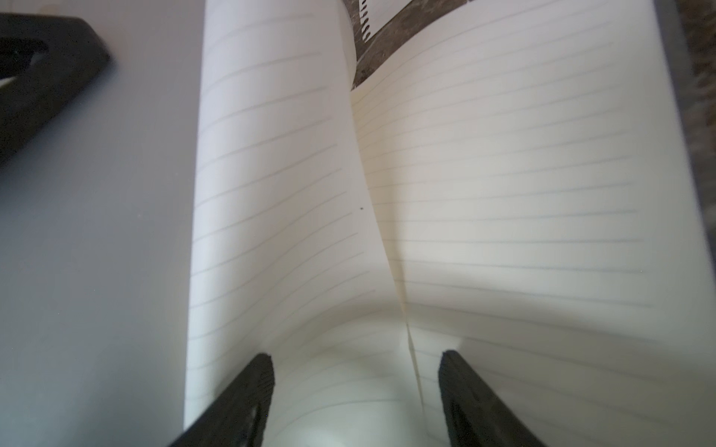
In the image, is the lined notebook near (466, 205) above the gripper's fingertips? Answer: Yes.
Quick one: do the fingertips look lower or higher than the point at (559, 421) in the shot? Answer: In the shot, the fingertips appear higher than the point at (559, 421).
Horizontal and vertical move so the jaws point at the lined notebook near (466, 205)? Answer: Approximately 4.8 centimeters right and 4.5 centimeters up.
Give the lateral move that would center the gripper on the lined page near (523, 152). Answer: Approximately 6.7 centimeters right.
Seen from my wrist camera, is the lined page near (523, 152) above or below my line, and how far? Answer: Shift 6.6 centimeters up to line up.
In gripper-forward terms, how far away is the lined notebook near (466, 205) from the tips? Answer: Approximately 4.0 centimeters.
